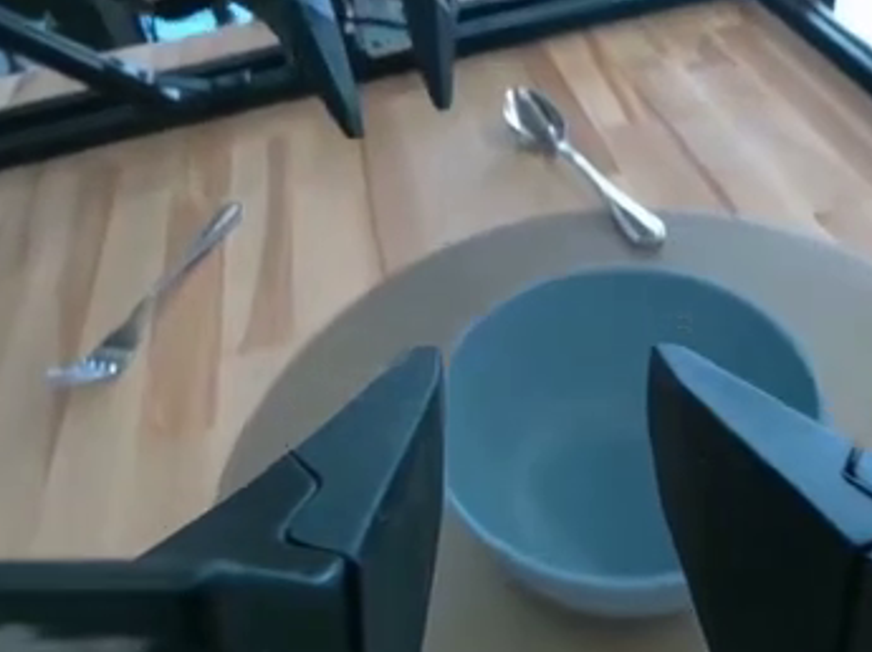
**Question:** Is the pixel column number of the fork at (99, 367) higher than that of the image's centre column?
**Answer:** no

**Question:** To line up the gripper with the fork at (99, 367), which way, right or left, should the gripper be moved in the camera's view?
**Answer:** left

